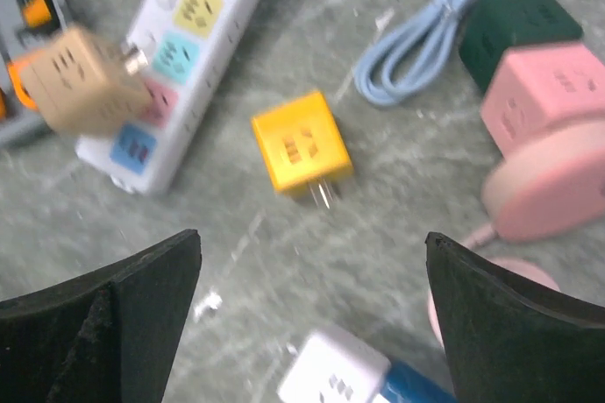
<question>If the pink cube socket located at x=555, y=89 slides left in the image, does the sideways gap between it and the long white power strip located at x=191, y=21 get smaller? Answer in JSON.</question>
<answer>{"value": "yes"}</answer>
<question>Is it wrong to say that the tan plug located at x=82, y=83 sits left of the pink cube socket located at x=555, y=89 from the camera's point of view? Answer in JSON.</question>
<answer>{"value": "no"}</answer>
<question>A tight bounding box around the dark green cube located at x=519, y=17 must grow to also include the tan plug located at x=82, y=83. Which side edge has to be pushed outward, the right or left one? Answer in JSON.</question>
<answer>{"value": "left"}</answer>
<question>If I nudge the long white power strip located at x=191, y=21 horizontally to increase its separation from the gripper, does it move right or left? Answer in JSON.</question>
<answer>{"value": "left"}</answer>
<question>If the items were numbered upward starting from the bottom of the picture, which of the pink cube socket located at x=555, y=89 or the long white power strip located at x=191, y=21 gets the smaller number? Answer in JSON.</question>
<answer>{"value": "the pink cube socket"}</answer>
<question>If the photo were rotated 90 degrees clockwise, which would be further right: the tan plug located at x=82, y=83 or the dark green cube located at x=519, y=17? Answer in JSON.</question>
<answer>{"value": "the dark green cube"}</answer>
